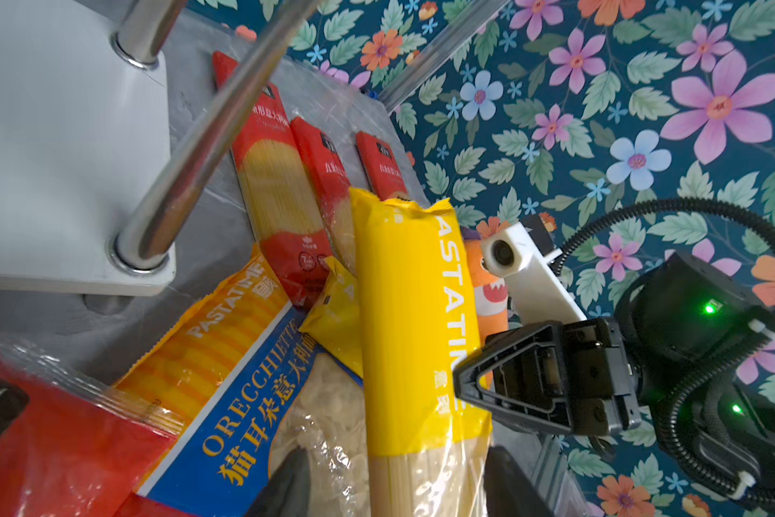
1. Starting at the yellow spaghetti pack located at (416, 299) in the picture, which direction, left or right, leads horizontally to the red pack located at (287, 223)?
left
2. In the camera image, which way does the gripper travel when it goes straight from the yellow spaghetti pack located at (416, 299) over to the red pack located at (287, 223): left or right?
left
